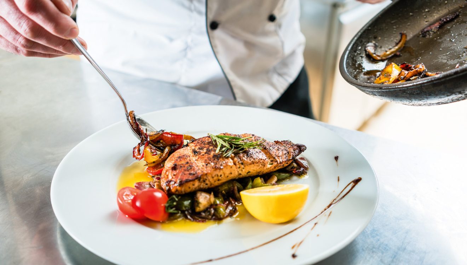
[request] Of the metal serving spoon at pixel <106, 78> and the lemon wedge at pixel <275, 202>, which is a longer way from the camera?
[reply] The metal serving spoon
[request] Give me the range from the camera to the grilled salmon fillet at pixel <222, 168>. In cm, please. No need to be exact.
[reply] ~53 cm
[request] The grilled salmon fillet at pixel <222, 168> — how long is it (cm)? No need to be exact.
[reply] ~14 cm
